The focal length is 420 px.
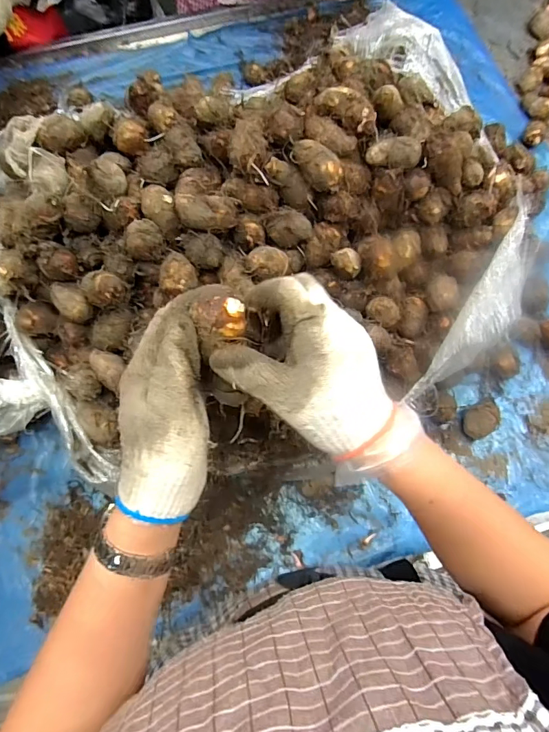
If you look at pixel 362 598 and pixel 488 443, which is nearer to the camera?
pixel 362 598

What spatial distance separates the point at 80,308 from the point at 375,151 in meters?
0.35

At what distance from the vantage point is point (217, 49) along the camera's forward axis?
79.7 cm

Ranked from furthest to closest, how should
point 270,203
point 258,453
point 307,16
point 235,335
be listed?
point 307,16 > point 258,453 > point 270,203 > point 235,335

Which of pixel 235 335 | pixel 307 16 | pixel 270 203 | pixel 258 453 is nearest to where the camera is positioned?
pixel 235 335

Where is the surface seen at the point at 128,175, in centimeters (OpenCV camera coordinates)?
(-15.8, -20.6, 45.2)

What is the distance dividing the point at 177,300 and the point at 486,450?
0.47 m

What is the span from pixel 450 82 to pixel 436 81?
1.8 cm

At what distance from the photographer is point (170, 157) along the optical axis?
43.1 cm

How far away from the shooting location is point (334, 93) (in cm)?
43.3

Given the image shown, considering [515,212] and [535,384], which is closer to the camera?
[515,212]

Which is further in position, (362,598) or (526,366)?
(526,366)

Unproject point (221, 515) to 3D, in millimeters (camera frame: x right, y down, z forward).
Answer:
(-67, 191, 533)

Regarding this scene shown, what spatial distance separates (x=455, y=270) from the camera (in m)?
0.49

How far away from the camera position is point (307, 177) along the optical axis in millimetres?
429

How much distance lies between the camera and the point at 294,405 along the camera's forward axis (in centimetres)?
27.3

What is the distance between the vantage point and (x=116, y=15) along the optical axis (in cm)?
126.1

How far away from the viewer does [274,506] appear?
1.788 ft

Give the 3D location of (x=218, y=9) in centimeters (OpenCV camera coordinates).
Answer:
(-10.9, -69.2, 81.2)

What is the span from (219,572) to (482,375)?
0.45 meters

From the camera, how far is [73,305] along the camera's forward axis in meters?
0.44

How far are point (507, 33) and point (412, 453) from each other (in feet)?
3.13

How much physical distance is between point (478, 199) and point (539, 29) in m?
0.60
